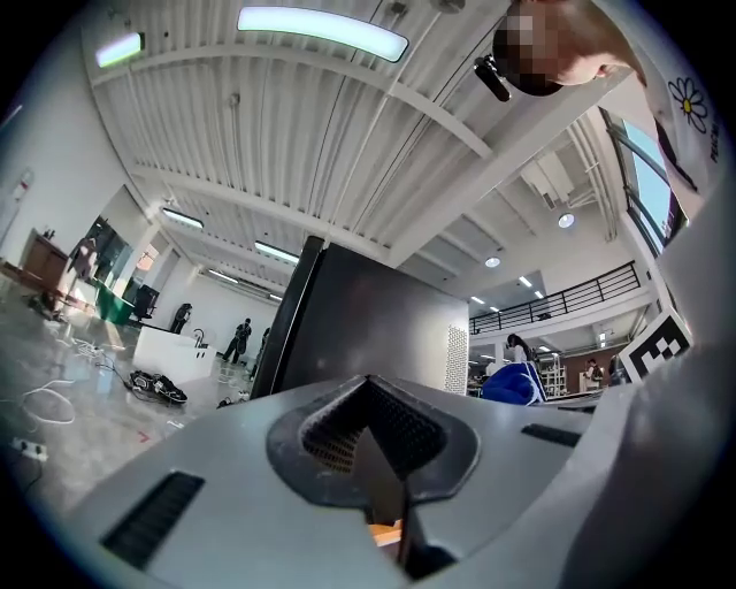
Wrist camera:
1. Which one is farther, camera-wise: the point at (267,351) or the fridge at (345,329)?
The fridge at (345,329).
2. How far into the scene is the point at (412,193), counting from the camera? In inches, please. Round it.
75 in.
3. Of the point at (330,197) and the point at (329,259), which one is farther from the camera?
The point at (330,197).
